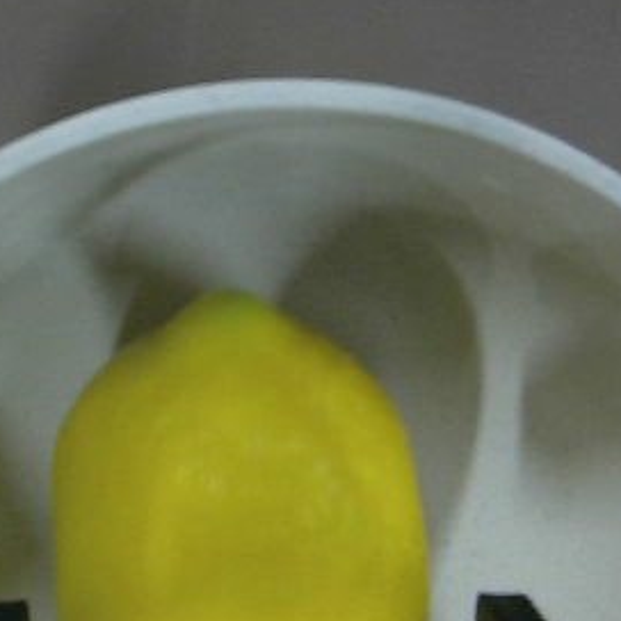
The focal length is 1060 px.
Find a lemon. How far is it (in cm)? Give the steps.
Pixel: (245, 594)
Edges: (58, 562), (425, 546)
Span in the image = √((425 − 58)² + (562 − 546)²) = 367 px
True span ≈ 5.5 cm
Depth = focal length × true span ÷ span in the image = 1060 × 5.5 ÷ 367 = 15.9 cm
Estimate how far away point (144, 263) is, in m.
0.199
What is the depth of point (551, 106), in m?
0.196
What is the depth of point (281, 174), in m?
0.196
